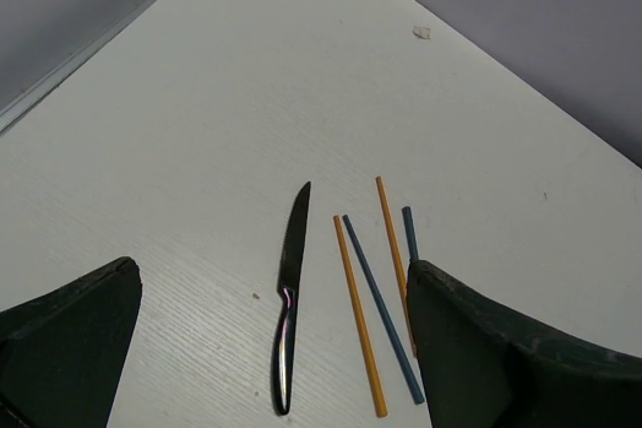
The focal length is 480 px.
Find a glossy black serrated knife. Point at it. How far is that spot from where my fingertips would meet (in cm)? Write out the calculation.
Where the fingertips would meet: at (271, 269), depth: about 14.9 cm
Glossy black serrated knife: at (295, 228), depth: about 45.6 cm
Forward = object depth - fingertip depth = 45.6 - 14.9 = 30.7 cm
Right of the fingertips: about 1.2 cm
Down from the fingertips: about -0.4 cm
Total distance = sqrt(forward^2 + right^2 + down^2) = sqrt(30.7^2 + 1.2^2 + (-0.4)^2) = 30.7 cm
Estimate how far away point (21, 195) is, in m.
0.383
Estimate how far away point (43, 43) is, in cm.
44.7
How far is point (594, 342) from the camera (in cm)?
53.2
